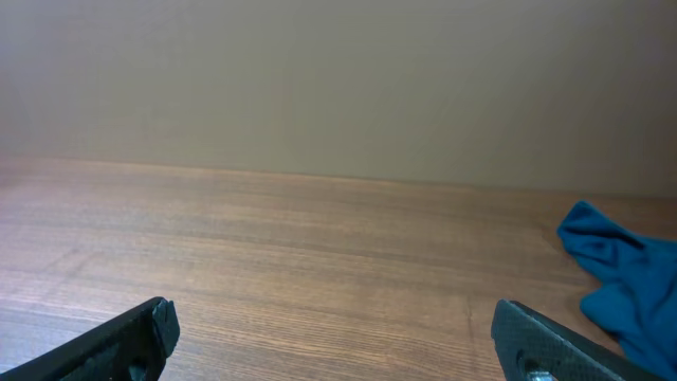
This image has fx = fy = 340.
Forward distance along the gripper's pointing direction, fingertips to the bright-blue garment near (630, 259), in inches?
9.2 in

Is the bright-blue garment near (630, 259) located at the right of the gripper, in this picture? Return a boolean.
True

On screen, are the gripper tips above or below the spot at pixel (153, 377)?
Above

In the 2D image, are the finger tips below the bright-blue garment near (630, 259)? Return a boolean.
True

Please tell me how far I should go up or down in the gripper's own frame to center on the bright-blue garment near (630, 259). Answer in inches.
5.9 in down

